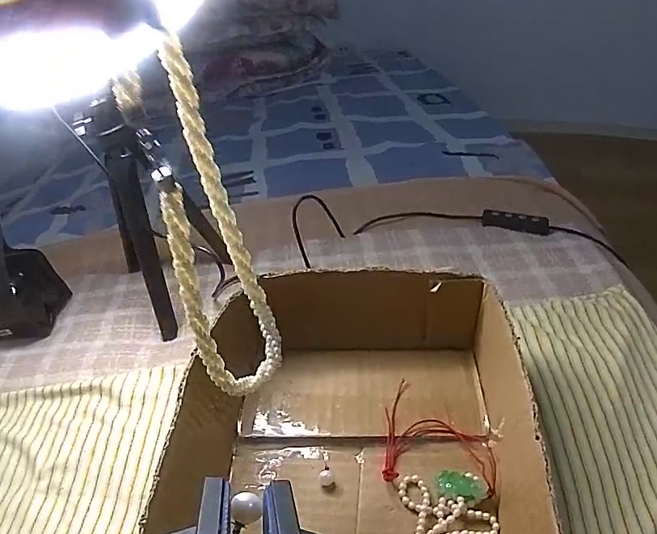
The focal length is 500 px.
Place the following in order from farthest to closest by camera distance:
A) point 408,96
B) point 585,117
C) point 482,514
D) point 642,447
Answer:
point 585,117 > point 408,96 > point 642,447 > point 482,514

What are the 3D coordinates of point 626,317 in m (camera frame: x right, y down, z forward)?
(0.241, 0.027, 0.347)

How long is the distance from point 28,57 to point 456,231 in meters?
0.41

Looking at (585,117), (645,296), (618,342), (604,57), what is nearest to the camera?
(618,342)

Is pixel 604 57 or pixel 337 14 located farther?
pixel 604 57

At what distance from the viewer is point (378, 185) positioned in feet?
1.93

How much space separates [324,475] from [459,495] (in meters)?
0.08

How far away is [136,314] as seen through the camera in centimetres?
42.5

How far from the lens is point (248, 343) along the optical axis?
1.091 feet

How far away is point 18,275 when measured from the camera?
387 mm

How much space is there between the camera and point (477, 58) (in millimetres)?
1568

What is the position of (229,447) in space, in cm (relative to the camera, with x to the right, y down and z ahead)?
(-5.8, 10.8, 28.1)

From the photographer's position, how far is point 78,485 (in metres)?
0.27

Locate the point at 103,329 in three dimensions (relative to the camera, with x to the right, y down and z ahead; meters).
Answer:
(-0.200, 0.052, 0.411)

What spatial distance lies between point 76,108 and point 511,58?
5.264 feet

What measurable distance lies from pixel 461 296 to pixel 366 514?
0.492ft

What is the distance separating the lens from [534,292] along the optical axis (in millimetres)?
396

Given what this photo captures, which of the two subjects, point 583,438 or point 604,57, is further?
point 604,57

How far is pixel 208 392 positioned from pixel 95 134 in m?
0.23

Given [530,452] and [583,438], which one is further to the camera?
[583,438]

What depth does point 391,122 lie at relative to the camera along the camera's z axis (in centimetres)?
84.8

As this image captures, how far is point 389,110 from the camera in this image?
91.7 centimetres

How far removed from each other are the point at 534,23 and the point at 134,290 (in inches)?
64.96
